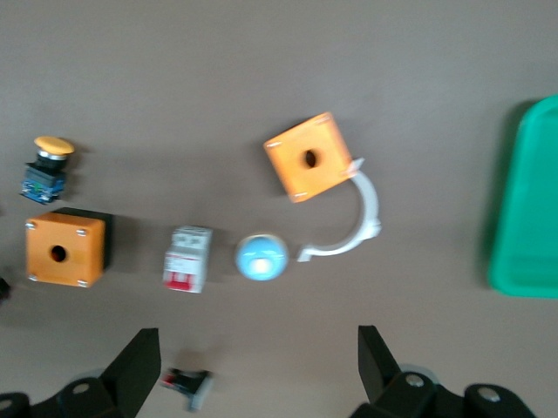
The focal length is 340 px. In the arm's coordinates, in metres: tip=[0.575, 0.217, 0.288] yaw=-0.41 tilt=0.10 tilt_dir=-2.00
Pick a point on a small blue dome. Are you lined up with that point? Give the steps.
Small blue dome: at (262, 254)
Where the gripper would land: (271, 207)
Offset right in the image ≈ -0.011 m
Offset up in the image ≈ -0.053 m
Image right, in the arm's axes = (cos(yaw), sin(yaw)) = (cos(-0.41), sin(-0.41)) = (0.917, -0.399)
Image up, in the arm's axes = (-sin(yaw), cos(yaw)) = (0.399, 0.917)
Move = offset right × image right + offset up × image up = -0.011 × (0.917, -0.399) + (-0.053) × (0.399, 0.917) = (-0.031, -0.044) m
New position = tip + move = (0.575, 0.217) + (-0.031, -0.044) = (0.544, 0.173) m
Distance to move = √((-0.031)² + (-0.044)²) = 0.054 m
Lined up (within 0.02 m)? 0.054 ≥ 0.02, so no
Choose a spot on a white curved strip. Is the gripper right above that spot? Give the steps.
White curved strip: at (369, 226)
Where the gripper would land: (271, 207)
Offset right in the image ≈ 0.129 m
Offset up in the image ≈ -0.025 m
Image right, in the arm's axes = (cos(yaw), sin(yaw)) = (cos(-0.41), sin(-0.41)) = (0.917, -0.399)
Image up, in the arm's axes = (-sin(yaw), cos(yaw)) = (0.399, 0.917)
Move = offset right × image right + offset up × image up = 0.129 × (0.917, -0.399) + (-0.025) × (0.399, 0.917) = (0.108, -0.074) m
New position = tip + move = (0.575, 0.217) + (0.108, -0.074) = (0.683, 0.143) m
Distance to move = √(0.108² + (-0.074)²) = 0.131 m
Lined up (within 0.02 m)? 0.131 ≥ 0.02, so no
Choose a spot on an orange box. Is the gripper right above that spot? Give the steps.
Orange box: at (310, 158)
Where the gripper would land: (271, 207)
Offset right in the image ≈ 0.047 m
Offset up in the image ≈ 0.067 m
Image right, in the arm's axes = (cos(yaw), sin(yaw)) = (cos(-0.41), sin(-0.41)) = (0.917, -0.399)
Image up, in the arm's axes = (-sin(yaw), cos(yaw)) = (0.399, 0.917)
Move = offset right × image right + offset up × image up = 0.047 × (0.917, -0.399) + 0.067 × (0.399, 0.917) = (0.070, 0.043) m
New position = tip + move = (0.575, 0.217) + (0.070, 0.043) = (0.645, 0.260) m
Distance to move = √(0.070² + 0.043²) = 0.082 m
Lined up (within 0.02 m)? 0.082 ≥ 0.02, so no
